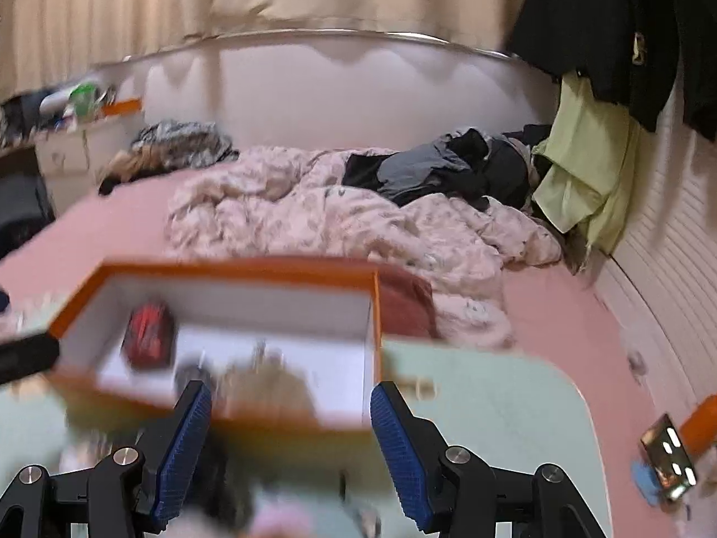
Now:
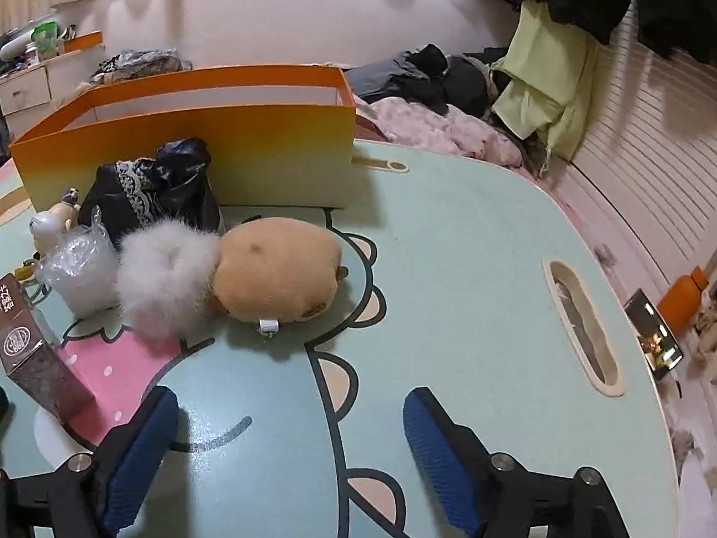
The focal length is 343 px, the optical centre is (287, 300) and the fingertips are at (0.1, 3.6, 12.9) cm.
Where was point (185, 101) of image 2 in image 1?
[210, 296]
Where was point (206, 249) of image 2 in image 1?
out of view
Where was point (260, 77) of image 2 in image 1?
[289, 275]
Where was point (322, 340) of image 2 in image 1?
out of view
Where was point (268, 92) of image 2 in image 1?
[294, 300]
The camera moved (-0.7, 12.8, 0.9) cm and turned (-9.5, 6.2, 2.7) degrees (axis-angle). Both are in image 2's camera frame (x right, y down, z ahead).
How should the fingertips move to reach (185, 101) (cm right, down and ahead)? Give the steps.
Same point in image 1: (210, 296)
Lens distortion: too large to triangulate
Depth by eye ~ 25.7 cm
Right of the camera ~ -9.1 cm
Down from the camera ~ -17.6 cm
From the fingertips = (right, down, depth) - fingertips = (-9.1, -17.6, 25.7) - (0.1, 3.6, 12.9) = (-9.2, -21.2, 12.8) cm
Would the fingertips close on that exact spot? no
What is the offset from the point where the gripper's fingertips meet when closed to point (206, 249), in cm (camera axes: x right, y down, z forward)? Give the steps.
Same point in image 1: out of view, so can't triangulate
Depth by eye ~ 13.5 cm
Right of the camera = (x - centre x) * depth / focal length = (206 - 287) * 13.5 / 343 = -3.2 cm
Down from the camera = (y - centre y) * depth / focal length = (249 - 300) * 13.5 / 343 = -2.0 cm
From the fingertips = (right, down, depth) - fingertips = (-3.2, -2.0, 13.5) - (0.1, 3.6, 12.9) = (-3.3, -5.6, 0.6) cm
Would the fingertips close on that exact spot? no
